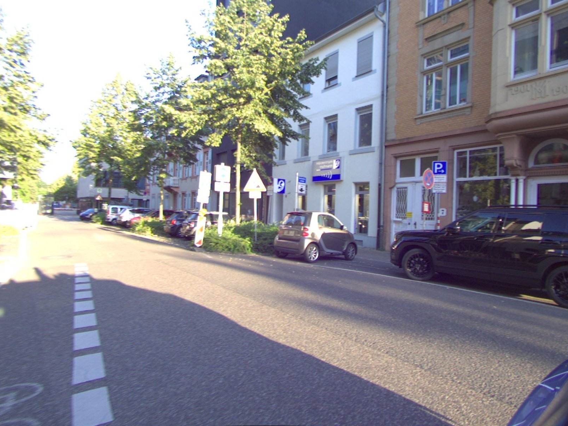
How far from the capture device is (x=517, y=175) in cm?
1122

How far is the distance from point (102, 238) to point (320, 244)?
10.8 meters

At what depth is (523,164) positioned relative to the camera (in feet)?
36.0

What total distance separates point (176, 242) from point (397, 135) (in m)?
10.6

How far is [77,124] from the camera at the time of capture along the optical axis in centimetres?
3269

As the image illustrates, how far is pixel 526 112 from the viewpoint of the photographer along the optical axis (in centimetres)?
1018

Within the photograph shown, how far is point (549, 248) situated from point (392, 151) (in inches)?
363

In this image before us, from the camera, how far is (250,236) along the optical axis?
1383 centimetres

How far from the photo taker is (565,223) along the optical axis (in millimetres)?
6574

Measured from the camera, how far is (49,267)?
8.05 meters

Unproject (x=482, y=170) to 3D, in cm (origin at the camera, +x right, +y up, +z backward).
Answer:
(808, 165, -1477)

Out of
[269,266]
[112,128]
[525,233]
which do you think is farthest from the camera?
[112,128]

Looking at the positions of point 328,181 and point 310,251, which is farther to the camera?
point 328,181

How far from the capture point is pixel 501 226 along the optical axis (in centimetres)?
718

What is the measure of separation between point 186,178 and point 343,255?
24326 mm

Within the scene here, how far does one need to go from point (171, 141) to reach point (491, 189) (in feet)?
57.0

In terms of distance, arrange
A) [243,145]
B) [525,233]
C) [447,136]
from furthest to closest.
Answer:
[243,145] > [447,136] > [525,233]

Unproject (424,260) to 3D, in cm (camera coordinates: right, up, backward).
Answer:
(323, -106, -830)

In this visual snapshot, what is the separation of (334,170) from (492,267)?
11.0 metres

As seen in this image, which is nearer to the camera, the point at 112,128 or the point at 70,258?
the point at 70,258

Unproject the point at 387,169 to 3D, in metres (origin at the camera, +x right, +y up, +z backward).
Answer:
(4.43, 1.78, -15.35)

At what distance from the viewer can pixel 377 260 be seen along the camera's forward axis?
38.9ft

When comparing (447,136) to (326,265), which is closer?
(326,265)
